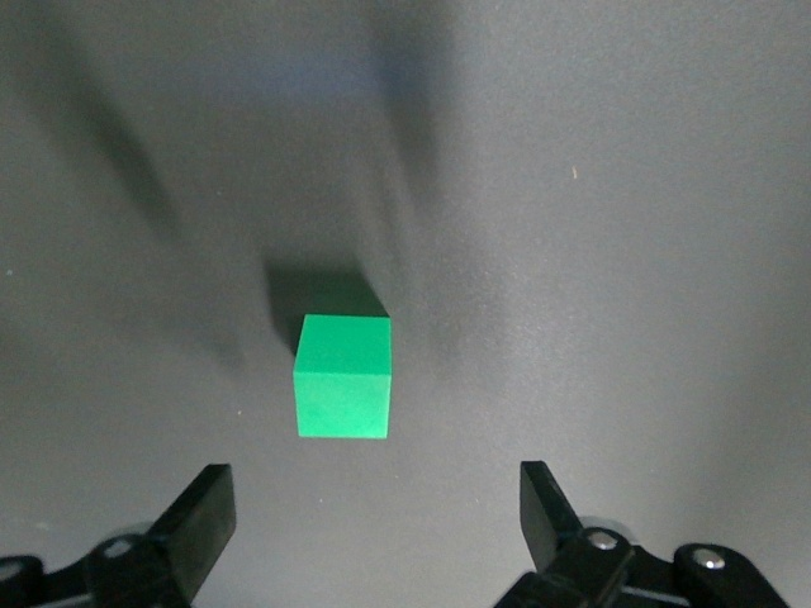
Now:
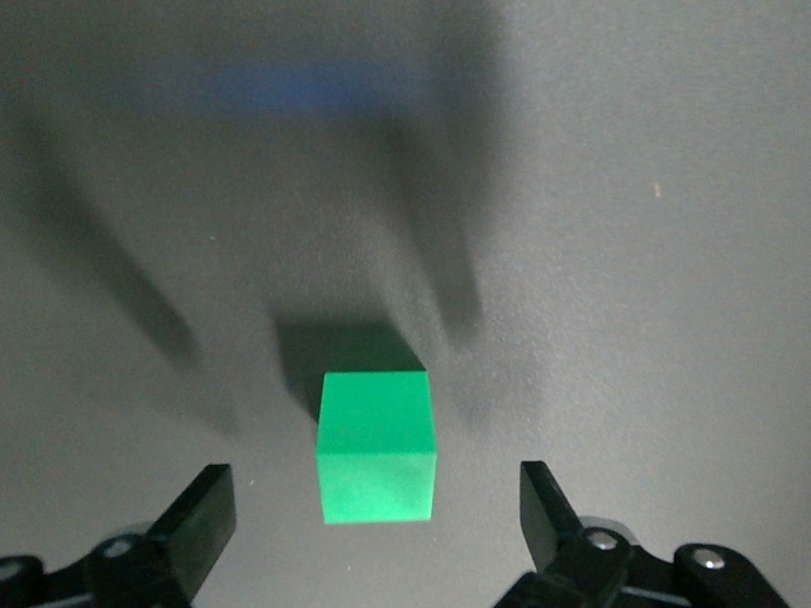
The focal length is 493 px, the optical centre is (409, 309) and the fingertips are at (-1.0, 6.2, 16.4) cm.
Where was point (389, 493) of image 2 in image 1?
[352, 412]
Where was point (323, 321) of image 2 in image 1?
[306, 268]
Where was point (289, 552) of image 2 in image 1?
[269, 482]
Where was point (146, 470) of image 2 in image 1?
[151, 396]
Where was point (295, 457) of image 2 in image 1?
[277, 389]
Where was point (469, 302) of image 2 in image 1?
[425, 259]
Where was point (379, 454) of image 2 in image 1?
[345, 375]
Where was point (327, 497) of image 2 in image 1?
[301, 410]
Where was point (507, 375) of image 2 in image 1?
[457, 325]
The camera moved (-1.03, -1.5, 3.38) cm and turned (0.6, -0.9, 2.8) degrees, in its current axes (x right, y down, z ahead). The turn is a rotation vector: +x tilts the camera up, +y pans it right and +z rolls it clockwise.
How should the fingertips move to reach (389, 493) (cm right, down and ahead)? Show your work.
Match in image 1: (352, 412)
Lens distortion: small
With the camera's turn undone = (352, 412) rotated by (-0.6, 0.9, -2.8) degrees = (365, 420)
Disparity in y = 420 − 493 = -73 px
Pixels from centre = 420 − 309 = 111 px
Depth = (focal length × move down − pixels from centre × move ahead) ÷ disparity = (493 × (-1.5) − 111 × 3.38) ÷ (-73) = (-739.5 − 375.18) ÷ (-73) = -1114.68 ÷ (-73) = 15.3 cm
Right of the camera = (x − centre x) × depth ÷ focal length = (389 − 409) × 15.3 ÷ 493 = -0.6 cm
Down from the camera = (y − centre y) × depth ÷ focal length = (493 − 309) × 15.3 ÷ 493 = 5.7 cm
From the fingertips = (right, down, depth) − fingertips = (-0.6, 5.7, 15.3) − (-1.0, 6.2, 16.4) = (0.4, -0.5, -1.1) cm
Would the fingertips close on that exact spot? yes
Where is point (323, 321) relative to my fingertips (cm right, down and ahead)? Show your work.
Match in image 1: (306, 268)
Lens distortion: small
With the camera's turn undone = (306, 268) rotated by (-0.6, 0.9, -2.8) degrees = (312, 278)
Disparity in y = 278 − 321 = -43 px
Pixels from centre = 278 − 309 = -31 px
Depth = (focal length × move down − pixels from centre × move ahead) ÷ disparity = (493 × (-1.5) − (-31) × 3.38) ÷ (-43) = (-739.5 − (-104.78)) ÷ (-43) = -634.72 ÷ (-43) = 14.8 cm
Right of the camera = (x − centre x) × depth ÷ focal length = (323 − 409) × 14.8 ÷ 493 = -2.6 cm
Down from the camera = (y − centre y) × depth ÷ focal length = (321 − 309) × 14.8 ÷ 493 = 0.4 cm
From the fingertips = (right, down, depth) − fingertips = (-2.6, 0.4, 14.8) − (-1.0, 6.2, 16.4) = (-1.6, -5.8, -1.6) cm
Would the fingertips close on that exact spot? no
